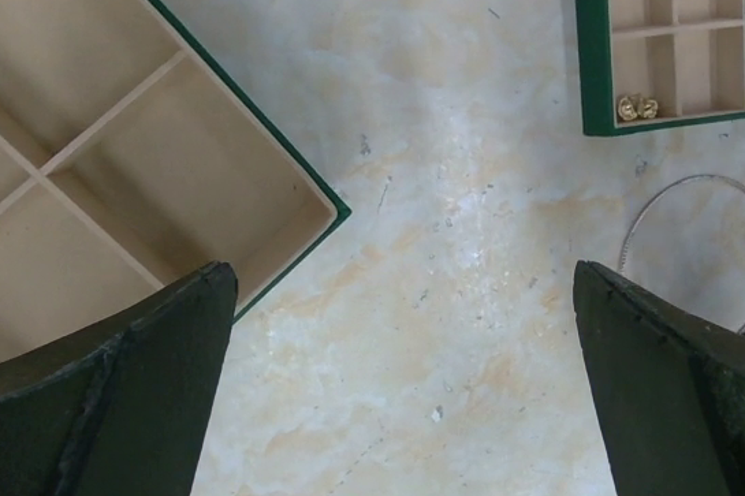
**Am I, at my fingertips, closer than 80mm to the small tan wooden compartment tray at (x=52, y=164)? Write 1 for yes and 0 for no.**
0

